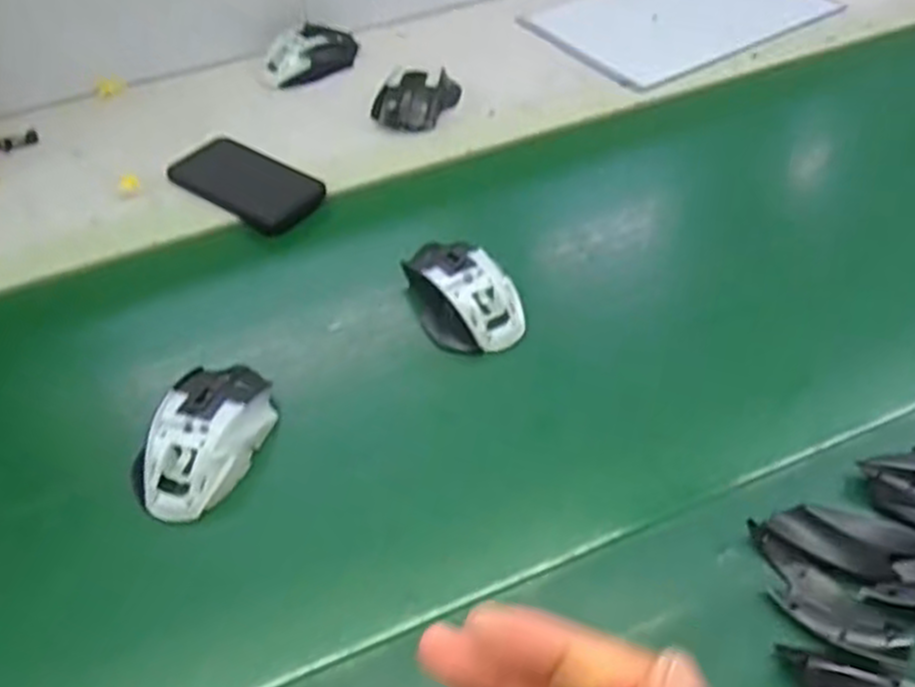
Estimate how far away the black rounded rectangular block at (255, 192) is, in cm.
71.9
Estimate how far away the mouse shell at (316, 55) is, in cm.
83.5
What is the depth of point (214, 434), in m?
0.514
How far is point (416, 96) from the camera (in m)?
0.762
